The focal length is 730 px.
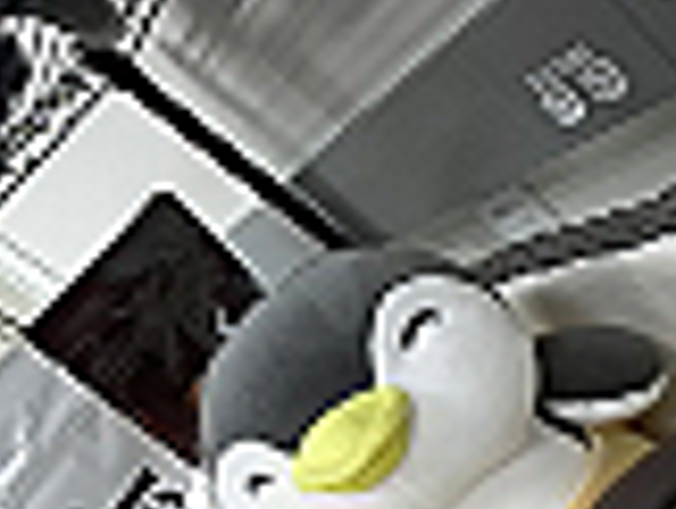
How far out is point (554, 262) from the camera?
268 mm

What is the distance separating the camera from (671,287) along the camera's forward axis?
0.244 m

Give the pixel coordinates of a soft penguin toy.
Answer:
[396, 438]

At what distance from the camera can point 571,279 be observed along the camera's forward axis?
0.869 feet

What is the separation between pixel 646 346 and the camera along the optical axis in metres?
0.248
